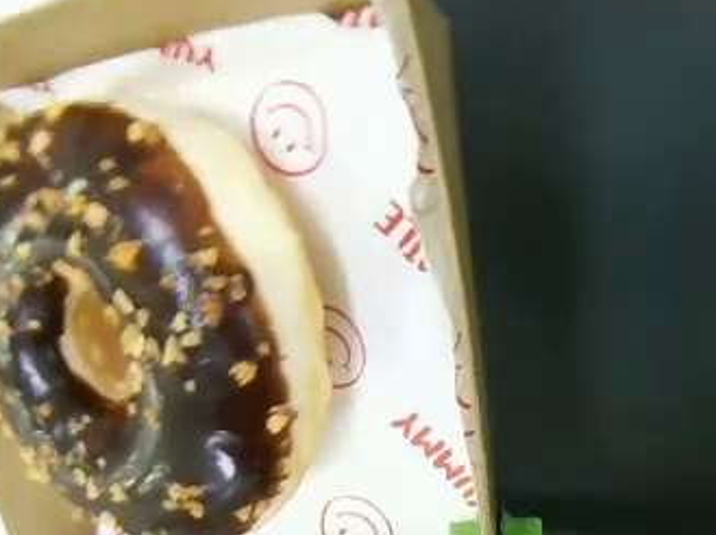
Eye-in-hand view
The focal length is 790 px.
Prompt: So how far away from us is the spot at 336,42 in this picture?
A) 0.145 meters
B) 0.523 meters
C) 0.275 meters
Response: A)

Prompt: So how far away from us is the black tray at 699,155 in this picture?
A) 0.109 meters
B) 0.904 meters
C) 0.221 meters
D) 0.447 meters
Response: C)

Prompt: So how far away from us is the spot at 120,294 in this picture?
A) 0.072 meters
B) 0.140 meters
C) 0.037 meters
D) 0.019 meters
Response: B)

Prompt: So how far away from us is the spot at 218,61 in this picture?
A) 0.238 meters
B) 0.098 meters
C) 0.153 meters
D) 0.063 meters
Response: C)

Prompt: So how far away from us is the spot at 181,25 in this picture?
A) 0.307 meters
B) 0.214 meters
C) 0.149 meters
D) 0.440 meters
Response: C)

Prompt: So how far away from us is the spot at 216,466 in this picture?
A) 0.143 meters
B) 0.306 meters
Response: A)

